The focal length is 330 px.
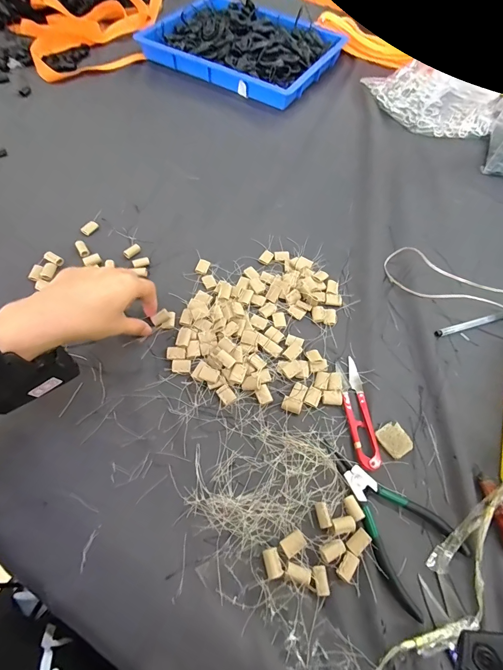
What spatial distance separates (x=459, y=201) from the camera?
0.510m

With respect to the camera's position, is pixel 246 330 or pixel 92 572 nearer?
pixel 92 572

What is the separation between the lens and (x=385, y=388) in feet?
1.175

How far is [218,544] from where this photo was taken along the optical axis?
27.7 cm

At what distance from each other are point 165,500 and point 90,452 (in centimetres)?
8.6

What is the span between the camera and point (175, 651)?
0.243 meters

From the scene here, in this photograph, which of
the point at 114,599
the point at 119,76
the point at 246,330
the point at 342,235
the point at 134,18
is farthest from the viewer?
the point at 134,18

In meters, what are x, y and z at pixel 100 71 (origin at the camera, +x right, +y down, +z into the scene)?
(-0.305, -0.533, 0.681)

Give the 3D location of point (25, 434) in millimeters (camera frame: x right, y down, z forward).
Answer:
(-215, 95, 316)

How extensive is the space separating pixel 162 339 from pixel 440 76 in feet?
2.050

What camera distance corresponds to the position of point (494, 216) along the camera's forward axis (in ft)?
1.642

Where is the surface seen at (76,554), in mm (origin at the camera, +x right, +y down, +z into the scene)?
(-143, 179, 268)

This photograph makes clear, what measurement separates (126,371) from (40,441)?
98 mm

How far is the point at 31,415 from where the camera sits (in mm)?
325

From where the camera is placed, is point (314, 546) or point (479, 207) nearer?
point (314, 546)

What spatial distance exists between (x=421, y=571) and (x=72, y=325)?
1.163 feet

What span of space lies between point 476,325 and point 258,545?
354 mm

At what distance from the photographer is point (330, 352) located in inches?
14.88

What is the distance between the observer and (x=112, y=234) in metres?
0.455

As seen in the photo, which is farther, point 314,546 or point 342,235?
point 342,235

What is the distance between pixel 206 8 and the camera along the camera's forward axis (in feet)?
2.362

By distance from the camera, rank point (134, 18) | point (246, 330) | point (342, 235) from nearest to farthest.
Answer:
1. point (246, 330)
2. point (342, 235)
3. point (134, 18)

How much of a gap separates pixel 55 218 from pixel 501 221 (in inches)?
29.74
